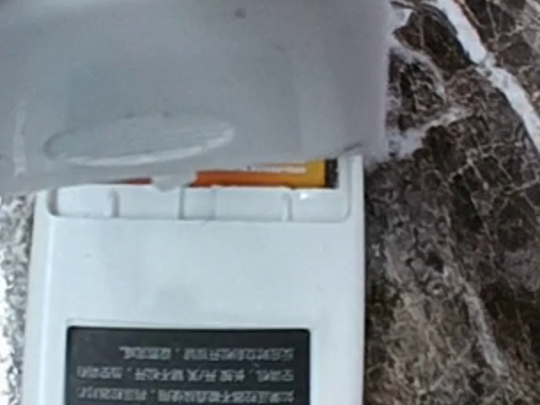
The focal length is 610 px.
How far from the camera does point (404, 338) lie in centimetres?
10.9

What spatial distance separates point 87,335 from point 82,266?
0.036ft

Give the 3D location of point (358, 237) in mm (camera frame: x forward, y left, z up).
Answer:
(97, -14, -6)

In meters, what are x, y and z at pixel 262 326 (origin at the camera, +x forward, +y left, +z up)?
(0.090, 0.001, -0.019)

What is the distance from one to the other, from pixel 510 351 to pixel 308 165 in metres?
0.054

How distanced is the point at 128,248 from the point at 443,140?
0.067 metres

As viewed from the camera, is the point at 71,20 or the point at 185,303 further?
the point at 185,303

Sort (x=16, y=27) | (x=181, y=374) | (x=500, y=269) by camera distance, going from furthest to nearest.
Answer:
(x=500, y=269), (x=181, y=374), (x=16, y=27)

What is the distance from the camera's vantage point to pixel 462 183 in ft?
0.387

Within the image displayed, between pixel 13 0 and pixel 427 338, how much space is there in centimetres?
9.5

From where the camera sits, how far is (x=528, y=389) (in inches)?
4.20

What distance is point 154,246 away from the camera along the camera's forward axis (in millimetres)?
93

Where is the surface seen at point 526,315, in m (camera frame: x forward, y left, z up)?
(0.111, -0.051, -0.022)

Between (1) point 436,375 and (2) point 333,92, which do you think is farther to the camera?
(1) point 436,375

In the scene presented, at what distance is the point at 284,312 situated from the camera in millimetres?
91

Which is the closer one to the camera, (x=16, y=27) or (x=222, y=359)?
(x=16, y=27)

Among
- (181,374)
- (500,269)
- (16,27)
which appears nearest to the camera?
(16,27)

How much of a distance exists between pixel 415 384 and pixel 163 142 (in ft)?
0.242

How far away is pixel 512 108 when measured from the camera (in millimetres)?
123

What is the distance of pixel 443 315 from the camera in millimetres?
110

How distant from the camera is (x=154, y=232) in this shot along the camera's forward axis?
0.307 feet

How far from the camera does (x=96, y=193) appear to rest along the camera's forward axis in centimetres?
9.5
